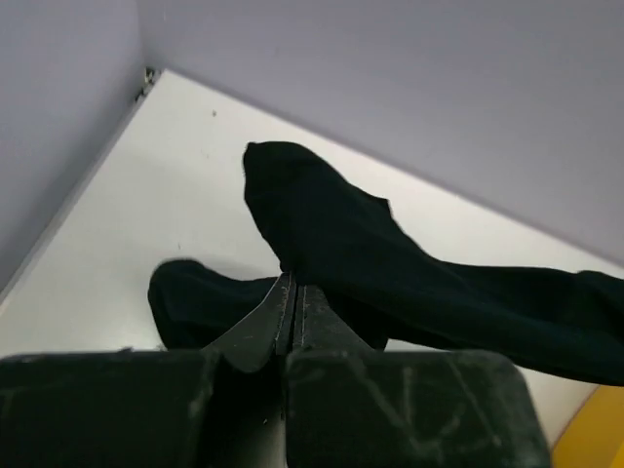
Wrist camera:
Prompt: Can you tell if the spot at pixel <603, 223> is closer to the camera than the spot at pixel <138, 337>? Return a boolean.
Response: False

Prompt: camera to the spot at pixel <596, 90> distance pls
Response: 493 mm or so.

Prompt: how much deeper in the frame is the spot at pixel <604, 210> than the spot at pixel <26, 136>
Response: Roughly 252 mm farther from the camera.

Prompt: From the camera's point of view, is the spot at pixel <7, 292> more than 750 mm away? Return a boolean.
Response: False

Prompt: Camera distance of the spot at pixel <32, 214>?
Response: I'd estimate 487 mm.

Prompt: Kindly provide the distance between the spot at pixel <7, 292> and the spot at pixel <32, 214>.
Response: Roughly 102 mm.

